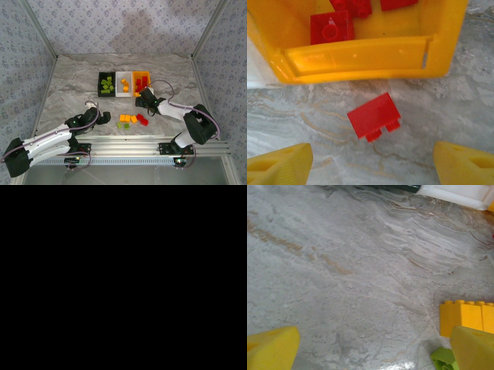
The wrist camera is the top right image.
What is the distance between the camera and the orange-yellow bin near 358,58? 9.7 cm.
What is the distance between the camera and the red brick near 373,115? 9.9 cm.
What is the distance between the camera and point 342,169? 12.9 cm.
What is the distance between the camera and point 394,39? 9.0 cm.
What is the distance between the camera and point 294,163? 7.4 cm.
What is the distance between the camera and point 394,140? 12.5 cm.
